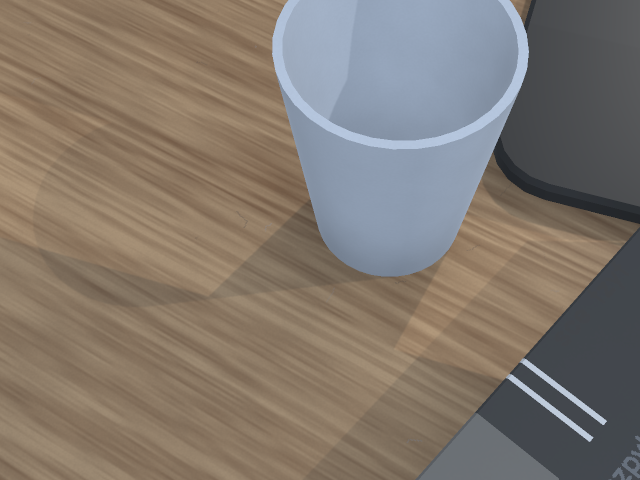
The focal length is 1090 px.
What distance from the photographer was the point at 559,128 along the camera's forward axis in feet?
1.356

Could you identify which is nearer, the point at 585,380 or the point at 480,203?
the point at 585,380

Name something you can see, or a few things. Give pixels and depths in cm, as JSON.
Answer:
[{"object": "cup", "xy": [396, 97], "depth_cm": 39.0}]

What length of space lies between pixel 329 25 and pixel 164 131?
0.334 ft

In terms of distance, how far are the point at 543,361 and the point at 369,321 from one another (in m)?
0.090

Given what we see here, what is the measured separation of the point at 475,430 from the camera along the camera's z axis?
0.297 meters

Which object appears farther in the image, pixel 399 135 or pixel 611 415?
pixel 399 135

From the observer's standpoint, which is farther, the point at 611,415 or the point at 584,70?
the point at 584,70

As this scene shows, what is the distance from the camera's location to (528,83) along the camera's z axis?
424mm

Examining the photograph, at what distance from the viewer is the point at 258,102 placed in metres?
0.434

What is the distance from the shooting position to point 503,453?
29.4 cm

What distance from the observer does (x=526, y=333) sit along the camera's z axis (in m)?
0.381

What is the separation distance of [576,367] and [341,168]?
89mm

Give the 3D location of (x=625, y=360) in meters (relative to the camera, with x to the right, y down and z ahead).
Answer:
(0.086, 0.034, 0.307)

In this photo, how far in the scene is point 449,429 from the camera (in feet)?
1.194

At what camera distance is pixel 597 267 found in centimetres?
39.4

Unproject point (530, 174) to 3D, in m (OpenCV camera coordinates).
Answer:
(0.078, -0.024, 0.403)

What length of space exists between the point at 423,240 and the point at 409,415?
0.059m
